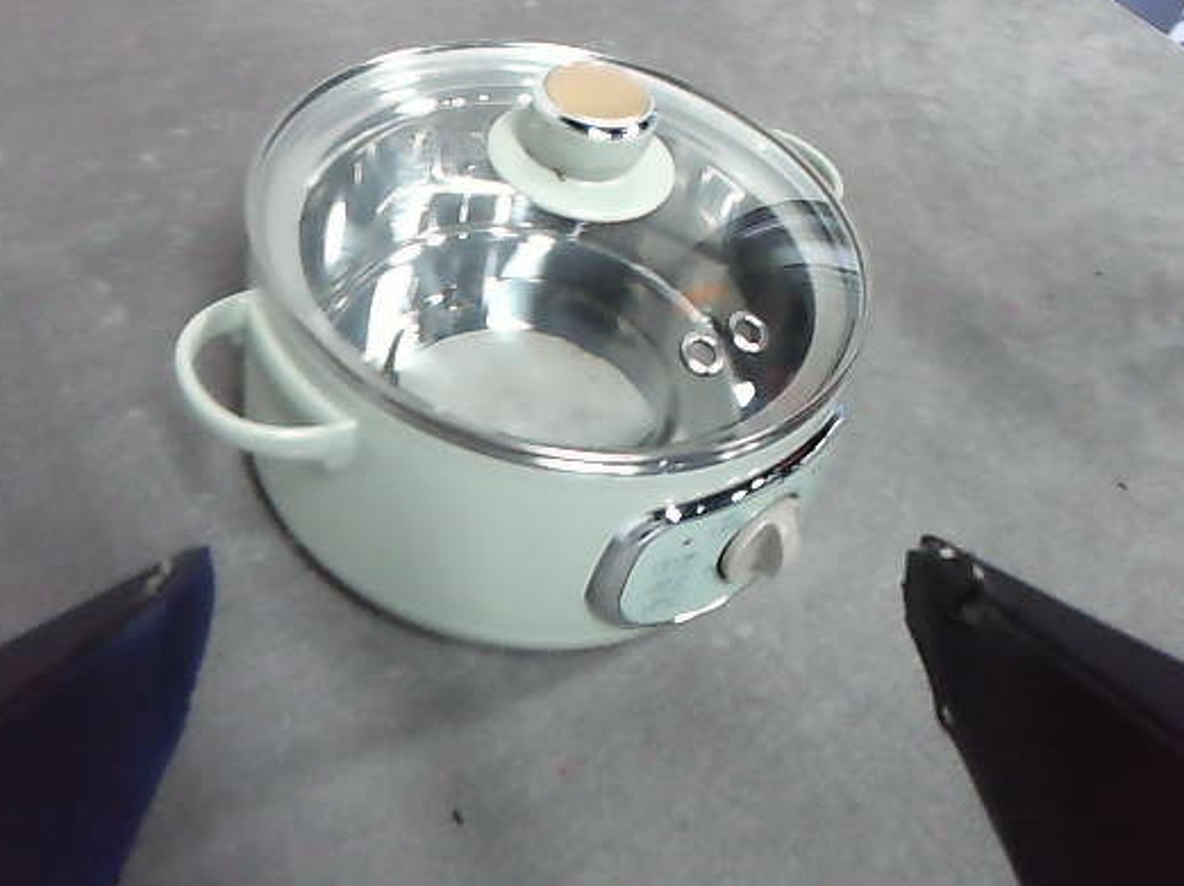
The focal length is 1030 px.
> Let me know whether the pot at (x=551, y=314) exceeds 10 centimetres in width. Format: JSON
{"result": true}
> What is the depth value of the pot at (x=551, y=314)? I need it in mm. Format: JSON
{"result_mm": 512}
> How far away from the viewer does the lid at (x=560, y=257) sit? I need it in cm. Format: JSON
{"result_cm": 48.8}
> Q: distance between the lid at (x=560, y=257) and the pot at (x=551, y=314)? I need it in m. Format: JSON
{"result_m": 0.036}
